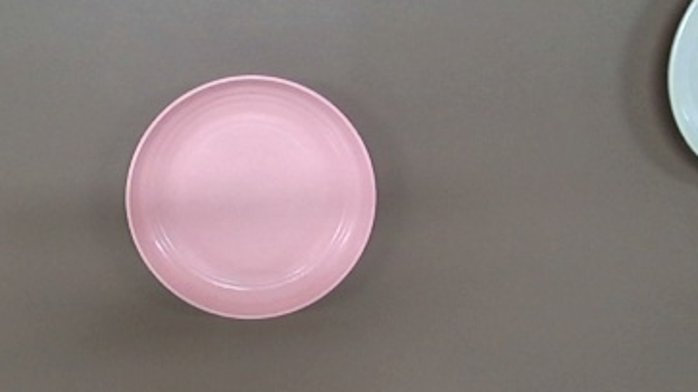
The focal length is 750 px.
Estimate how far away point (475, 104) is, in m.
0.600
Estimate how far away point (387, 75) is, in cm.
59.4
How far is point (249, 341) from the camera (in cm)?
64.2
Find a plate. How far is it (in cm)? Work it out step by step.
Position in the image: (250, 191)
Edges: (164, 110), (337, 283)
Apparent size = √((337 - 164)² + (283 - 110)²) = 245 px
Actual size ≈ 19.6 cm
Distance from the camera = focal length × actual size / apparent size = 750 × 19.6 / 245 = 60.0 cm
